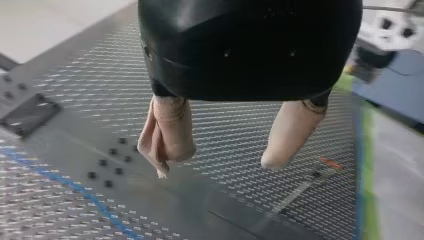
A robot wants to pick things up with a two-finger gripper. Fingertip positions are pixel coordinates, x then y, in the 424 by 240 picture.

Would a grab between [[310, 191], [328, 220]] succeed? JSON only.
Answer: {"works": false, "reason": "misses"}

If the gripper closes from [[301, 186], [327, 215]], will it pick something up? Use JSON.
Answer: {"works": false, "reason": "finger_hits_object"}

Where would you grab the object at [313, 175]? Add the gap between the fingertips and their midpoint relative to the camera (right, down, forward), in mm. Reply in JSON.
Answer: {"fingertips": [[303, 175], [314, 192]], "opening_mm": 36, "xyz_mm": [169, 99, 551]}

